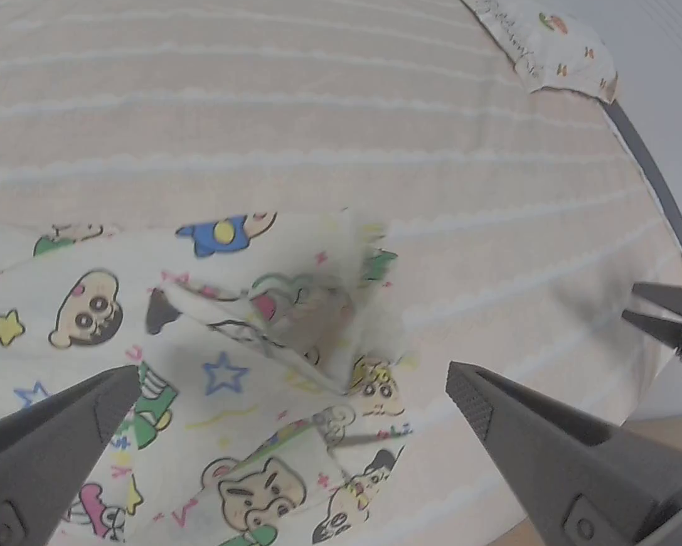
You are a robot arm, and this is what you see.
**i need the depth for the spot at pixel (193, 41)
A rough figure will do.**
About 0.27 m from the camera.

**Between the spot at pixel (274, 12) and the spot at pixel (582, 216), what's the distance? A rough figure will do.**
0.52 m or so.

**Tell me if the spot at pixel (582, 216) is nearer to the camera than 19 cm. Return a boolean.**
False

